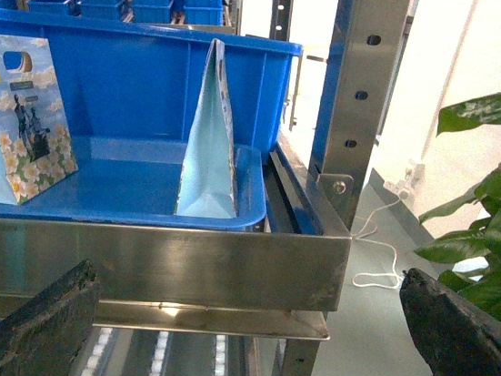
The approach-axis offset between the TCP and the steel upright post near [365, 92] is 27.3 cm.
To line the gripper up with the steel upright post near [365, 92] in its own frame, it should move 12.9 cm right and 2.4 cm down.
